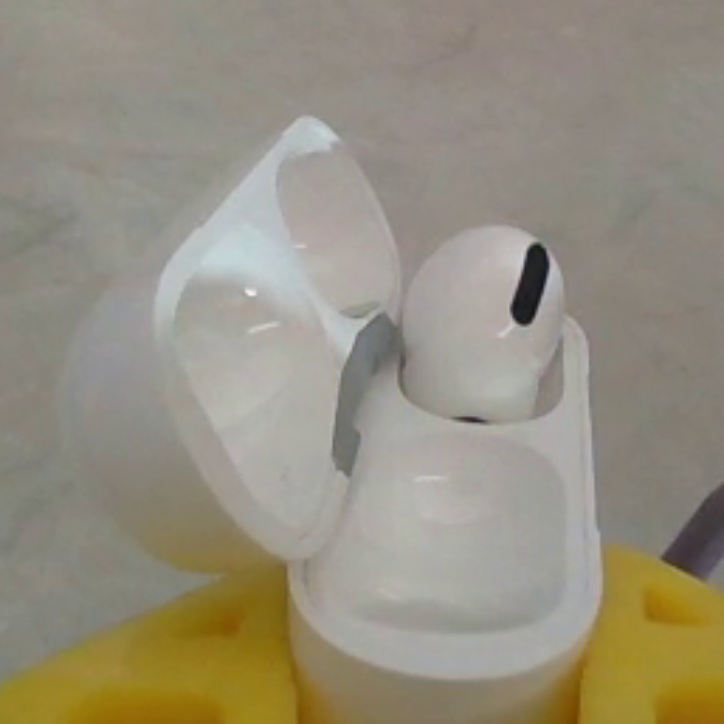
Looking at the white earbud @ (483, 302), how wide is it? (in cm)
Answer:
I'd put it at 1.5 cm.
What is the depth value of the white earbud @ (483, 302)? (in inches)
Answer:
Somewhere near 3.9 in.
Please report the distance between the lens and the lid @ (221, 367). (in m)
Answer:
Maybe 0.077 m.
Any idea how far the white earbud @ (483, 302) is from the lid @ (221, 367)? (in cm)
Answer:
That's roughly 2.9 cm.
